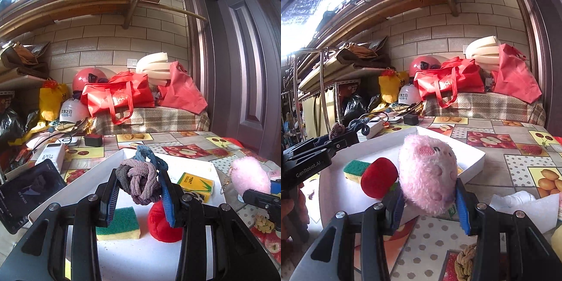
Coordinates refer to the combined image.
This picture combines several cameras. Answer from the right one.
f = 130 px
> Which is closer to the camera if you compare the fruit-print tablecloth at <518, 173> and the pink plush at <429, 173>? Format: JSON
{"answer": "pink plush"}
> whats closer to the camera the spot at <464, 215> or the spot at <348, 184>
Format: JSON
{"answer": "spot at <464, 215>"}
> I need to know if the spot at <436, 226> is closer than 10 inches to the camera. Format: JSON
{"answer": true}
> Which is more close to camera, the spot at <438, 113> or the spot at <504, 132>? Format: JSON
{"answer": "spot at <504, 132>"}
